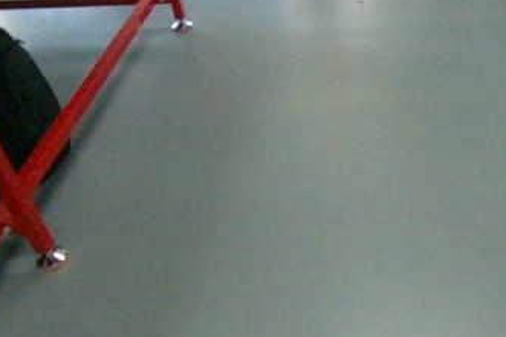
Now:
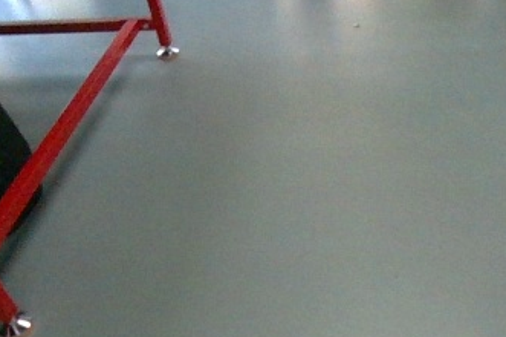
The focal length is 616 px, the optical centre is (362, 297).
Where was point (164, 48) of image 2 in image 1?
[178, 21]
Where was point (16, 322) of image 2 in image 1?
[52, 254]
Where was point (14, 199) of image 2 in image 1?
[49, 147]
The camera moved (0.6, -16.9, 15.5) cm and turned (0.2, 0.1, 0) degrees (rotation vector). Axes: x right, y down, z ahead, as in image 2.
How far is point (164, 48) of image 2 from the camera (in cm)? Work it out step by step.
In image 1: (178, 21)
Lens distortion: small
With the camera's turn undone = (178, 21) rotated by (-0.2, -0.1, 0) degrees = (177, 23)
Shift in y = 23 - 48 = -25 px
Pixels from centre = 23 - 297 = -274 px
Depth = (focal length · move down - pixels from centre · move ahead) / shift = (616 · (-16.9) - (-274) · 15.5) / (-25) = (-10410.4 - (-4247)) / (-25) = -6163.4 / (-25) = 246.5 cm
